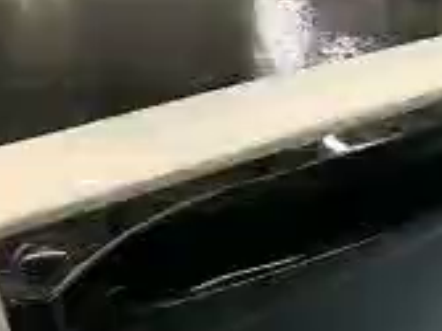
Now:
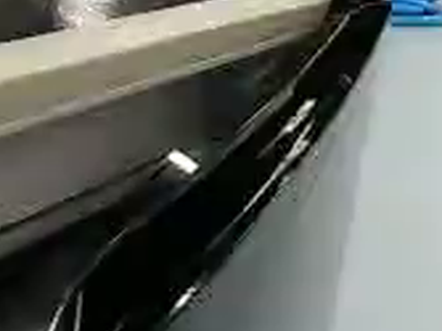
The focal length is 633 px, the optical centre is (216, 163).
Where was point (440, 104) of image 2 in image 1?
out of view
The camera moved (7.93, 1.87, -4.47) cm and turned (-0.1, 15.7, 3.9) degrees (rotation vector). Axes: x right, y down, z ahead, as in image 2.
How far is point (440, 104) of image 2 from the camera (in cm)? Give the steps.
Match in image 1: out of view, so can't triangulate
Depth ≈ 252.5 cm
